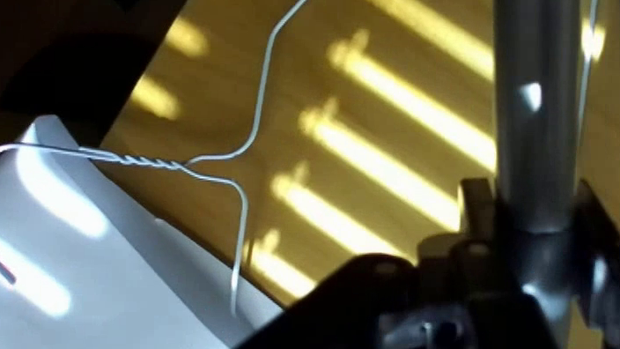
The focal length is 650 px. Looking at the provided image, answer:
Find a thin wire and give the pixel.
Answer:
[265, 69]

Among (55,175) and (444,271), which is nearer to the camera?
(444,271)

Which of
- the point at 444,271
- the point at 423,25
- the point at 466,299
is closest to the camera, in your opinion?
the point at 466,299

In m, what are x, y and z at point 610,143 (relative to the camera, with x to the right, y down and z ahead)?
(0.115, -0.012, 0.233)

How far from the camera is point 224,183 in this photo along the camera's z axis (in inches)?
10.54

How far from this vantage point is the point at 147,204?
0.275 metres

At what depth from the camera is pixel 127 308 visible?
25.9 cm

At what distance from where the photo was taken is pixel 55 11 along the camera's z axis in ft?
3.751

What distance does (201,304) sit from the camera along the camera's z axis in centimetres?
25.9

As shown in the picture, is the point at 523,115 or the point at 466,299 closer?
the point at 466,299

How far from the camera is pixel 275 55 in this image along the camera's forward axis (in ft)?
0.860

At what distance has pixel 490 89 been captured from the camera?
0.243 m

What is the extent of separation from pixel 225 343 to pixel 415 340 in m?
0.147

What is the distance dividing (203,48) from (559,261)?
0.177 metres

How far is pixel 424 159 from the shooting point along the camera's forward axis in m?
0.250

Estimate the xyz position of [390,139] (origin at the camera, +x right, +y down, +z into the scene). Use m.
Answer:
(0.032, -0.014, 0.253)

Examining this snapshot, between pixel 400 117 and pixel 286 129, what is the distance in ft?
0.150

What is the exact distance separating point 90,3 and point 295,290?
3.241 feet
